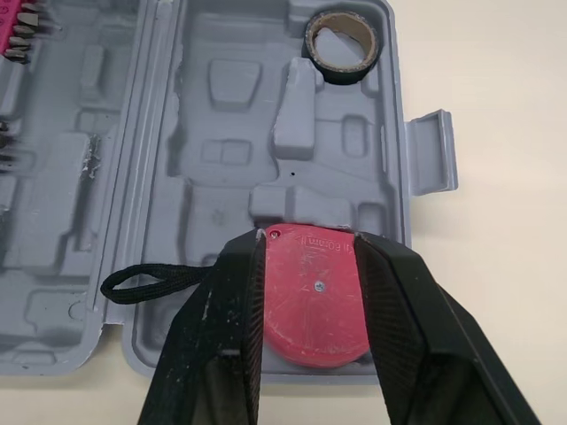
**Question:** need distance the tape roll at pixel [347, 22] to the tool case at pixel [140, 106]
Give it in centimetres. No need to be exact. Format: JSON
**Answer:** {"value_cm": 12}

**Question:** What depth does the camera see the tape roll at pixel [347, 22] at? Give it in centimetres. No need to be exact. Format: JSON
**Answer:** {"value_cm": 19}

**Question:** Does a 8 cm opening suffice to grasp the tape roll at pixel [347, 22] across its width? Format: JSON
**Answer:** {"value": true}

